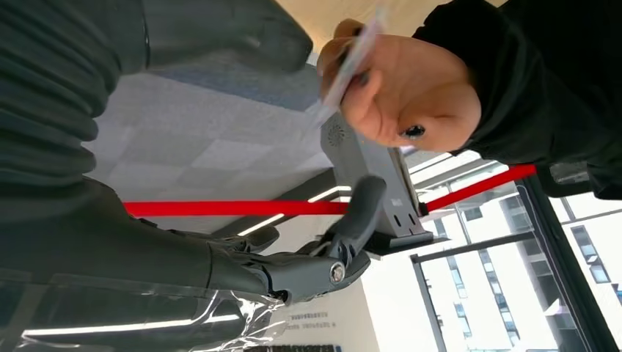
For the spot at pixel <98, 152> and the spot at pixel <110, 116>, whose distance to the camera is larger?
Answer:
spot at pixel <98, 152>
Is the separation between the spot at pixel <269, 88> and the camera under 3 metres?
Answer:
Yes.
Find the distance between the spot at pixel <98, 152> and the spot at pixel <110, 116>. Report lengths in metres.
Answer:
0.47
